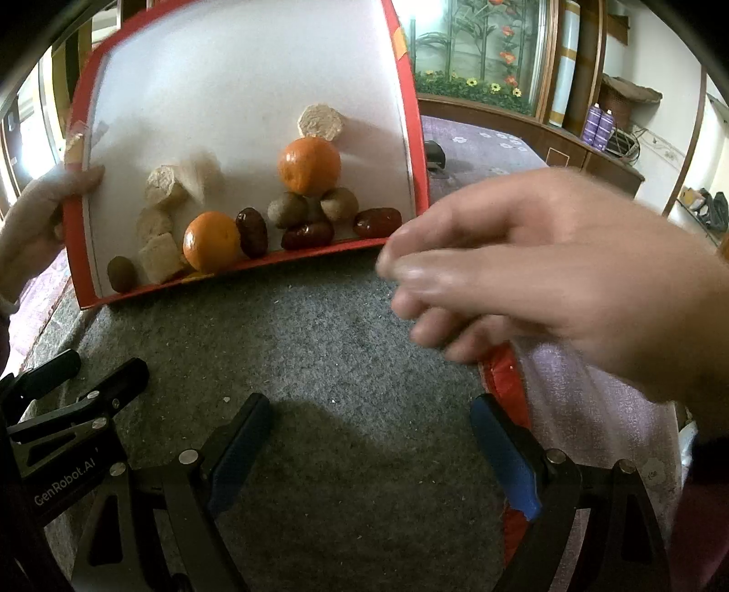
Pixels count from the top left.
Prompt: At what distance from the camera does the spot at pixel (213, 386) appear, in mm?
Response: Along the camera's viewing axis, the spot at pixel (213, 386) is 121mm out.

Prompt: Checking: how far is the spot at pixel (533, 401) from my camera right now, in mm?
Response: The distance between the lens and the spot at pixel (533, 401) is 115mm.

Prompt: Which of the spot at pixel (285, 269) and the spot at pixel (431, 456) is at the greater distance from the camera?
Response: Between the spot at pixel (285, 269) and the spot at pixel (431, 456), the more distant from the lens is the spot at pixel (285, 269).

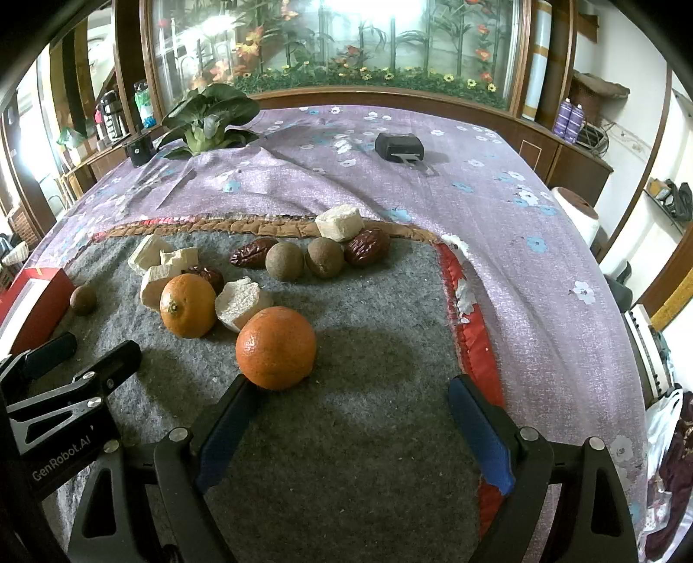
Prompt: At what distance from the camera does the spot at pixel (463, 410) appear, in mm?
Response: Along the camera's viewing axis, the spot at pixel (463, 410) is 94mm out.

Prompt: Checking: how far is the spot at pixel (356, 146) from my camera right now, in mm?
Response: The distance between the lens and the spot at pixel (356, 146) is 301mm.

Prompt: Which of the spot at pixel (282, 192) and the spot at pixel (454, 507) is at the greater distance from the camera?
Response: Between the spot at pixel (282, 192) and the spot at pixel (454, 507), the more distant from the lens is the spot at pixel (282, 192).

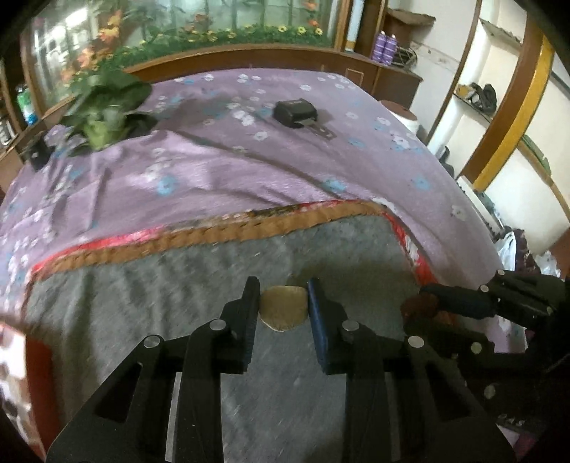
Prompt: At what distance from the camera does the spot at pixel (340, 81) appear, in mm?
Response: Along the camera's viewing axis, the spot at pixel (340, 81) is 413mm out.

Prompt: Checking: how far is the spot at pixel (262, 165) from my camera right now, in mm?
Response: The distance between the lens and the spot at pixel (262, 165) is 196mm.

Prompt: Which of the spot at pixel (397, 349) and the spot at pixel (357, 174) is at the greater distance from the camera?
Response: Between the spot at pixel (397, 349) and the spot at pixel (357, 174), the more distant from the lens is the spot at pixel (357, 174).

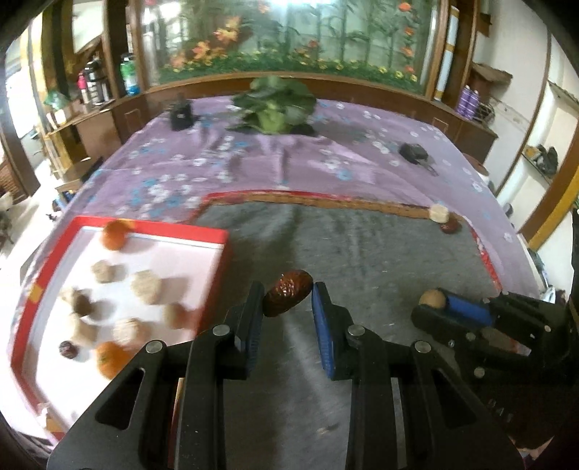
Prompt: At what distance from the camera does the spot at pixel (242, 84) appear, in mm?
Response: Along the camera's viewing axis, the spot at pixel (242, 84) is 1026mm out.

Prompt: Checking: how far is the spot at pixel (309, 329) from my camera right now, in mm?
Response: The distance between the lens and the spot at pixel (309, 329) is 172mm.

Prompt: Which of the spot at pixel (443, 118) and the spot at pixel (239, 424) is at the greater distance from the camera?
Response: Between the spot at pixel (443, 118) and the spot at pixel (239, 424), the more distant from the lens is the spot at pixel (443, 118).

